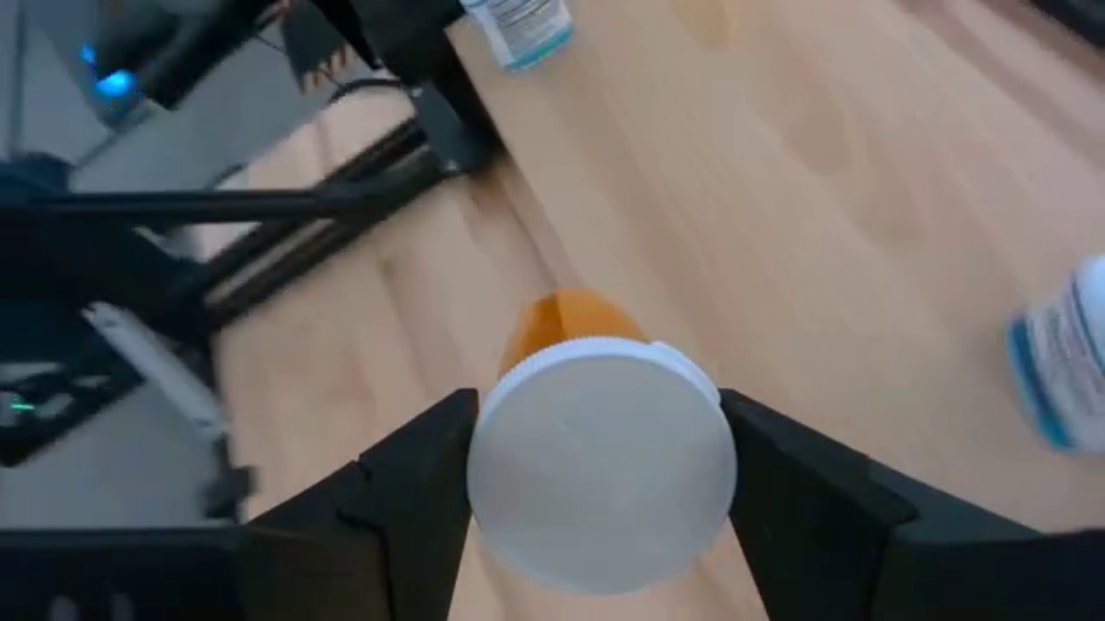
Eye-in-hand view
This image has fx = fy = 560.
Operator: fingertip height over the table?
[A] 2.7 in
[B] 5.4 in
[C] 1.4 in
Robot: B
